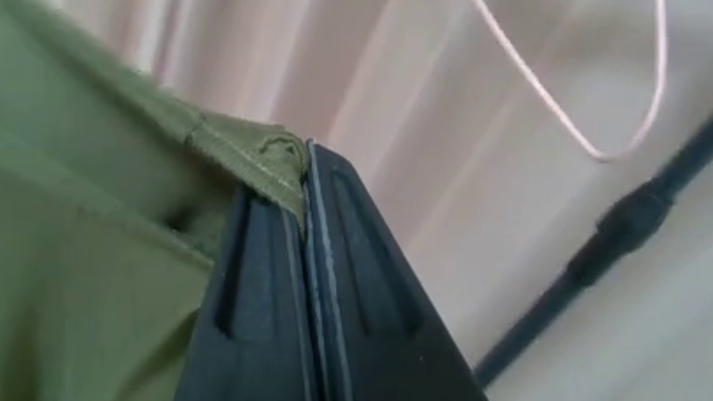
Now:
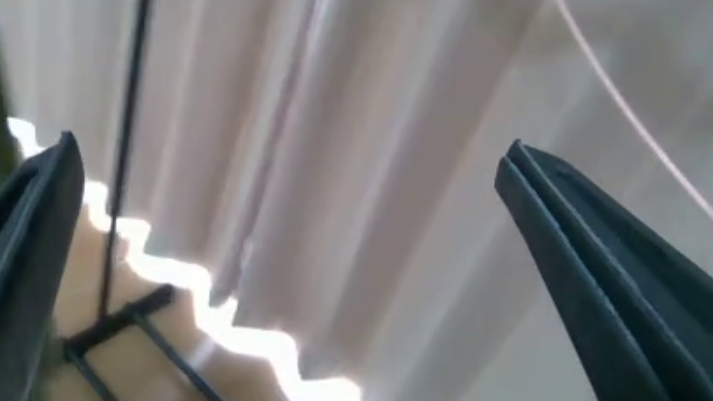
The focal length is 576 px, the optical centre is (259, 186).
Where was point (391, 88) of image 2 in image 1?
[277, 23]
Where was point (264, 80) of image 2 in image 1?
[144, 18]
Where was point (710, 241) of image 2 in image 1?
[576, 160]
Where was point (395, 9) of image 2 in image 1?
out of view
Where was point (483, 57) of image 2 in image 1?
out of view
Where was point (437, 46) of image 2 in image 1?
out of view
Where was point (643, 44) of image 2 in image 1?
out of view
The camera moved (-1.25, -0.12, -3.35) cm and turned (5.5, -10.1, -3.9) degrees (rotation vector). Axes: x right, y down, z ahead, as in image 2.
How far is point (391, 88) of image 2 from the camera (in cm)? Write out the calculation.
In image 1: (277, 23)
Lens distortion: small
Corrected for the turn = (277, 23) rotated by (-5.5, 10.1, 3.9) degrees = (388, 83)
Parallax in y = 83 - 88 = -5 px, too small to triangulate
Estimated depth ≈ 81.4 cm
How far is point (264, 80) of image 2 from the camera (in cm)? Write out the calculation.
In image 1: (144, 18)
Lens distortion: small
Corrected for the turn = (144, 18) rotated by (-5.5, 10.1, 3.9) degrees = (258, 75)
Parallax in x = 258 - 264 = -6 px, too small to triangulate
Estimated depth ≈ 94.3 cm
